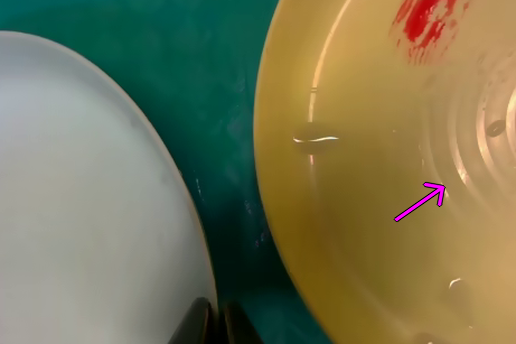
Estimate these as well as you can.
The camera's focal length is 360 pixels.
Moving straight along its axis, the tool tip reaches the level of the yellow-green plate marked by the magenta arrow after 2.8 centimeters.
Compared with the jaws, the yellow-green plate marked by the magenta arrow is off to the right.
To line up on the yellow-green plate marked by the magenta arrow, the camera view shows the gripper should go up.
